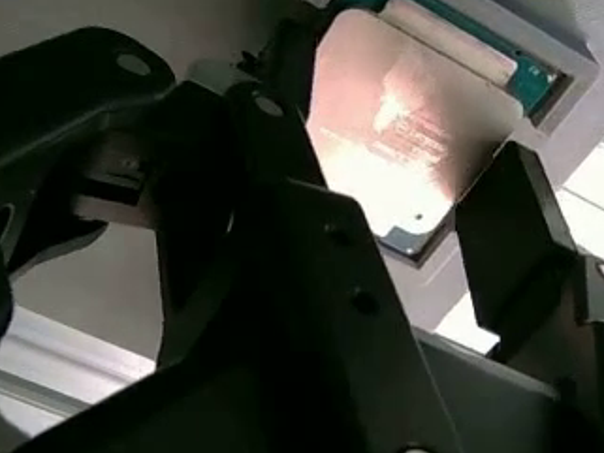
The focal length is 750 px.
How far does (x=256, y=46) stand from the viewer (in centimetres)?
15.5

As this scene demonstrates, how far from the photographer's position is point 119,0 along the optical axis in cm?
15.2

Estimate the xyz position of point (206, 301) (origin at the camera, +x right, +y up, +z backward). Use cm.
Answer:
(-1.2, -0.9, -9.6)

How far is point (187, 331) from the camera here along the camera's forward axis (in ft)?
0.318

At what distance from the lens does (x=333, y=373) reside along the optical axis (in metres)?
0.070

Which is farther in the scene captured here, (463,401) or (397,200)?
(397,200)

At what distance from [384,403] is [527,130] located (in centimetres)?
9.6

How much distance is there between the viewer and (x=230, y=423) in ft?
0.231

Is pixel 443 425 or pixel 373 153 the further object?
pixel 373 153

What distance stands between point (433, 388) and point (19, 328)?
0.173 m

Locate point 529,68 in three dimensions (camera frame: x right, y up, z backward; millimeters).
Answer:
(44, 31, -141)

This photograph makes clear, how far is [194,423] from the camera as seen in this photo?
69mm

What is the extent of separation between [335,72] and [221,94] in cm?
3.1

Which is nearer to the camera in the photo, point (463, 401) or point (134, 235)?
point (463, 401)

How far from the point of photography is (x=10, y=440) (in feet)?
0.224

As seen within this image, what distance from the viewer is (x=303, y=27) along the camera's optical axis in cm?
14.1

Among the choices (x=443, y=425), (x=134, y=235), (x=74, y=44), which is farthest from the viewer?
(x=134, y=235)

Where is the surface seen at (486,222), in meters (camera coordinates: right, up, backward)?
(0.036, 0.001, -0.143)

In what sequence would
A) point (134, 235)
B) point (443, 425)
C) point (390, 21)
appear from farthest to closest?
point (134, 235)
point (390, 21)
point (443, 425)

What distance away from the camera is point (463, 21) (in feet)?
0.449

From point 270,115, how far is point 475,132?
0.053 m

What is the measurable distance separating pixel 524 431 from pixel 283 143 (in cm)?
4.8
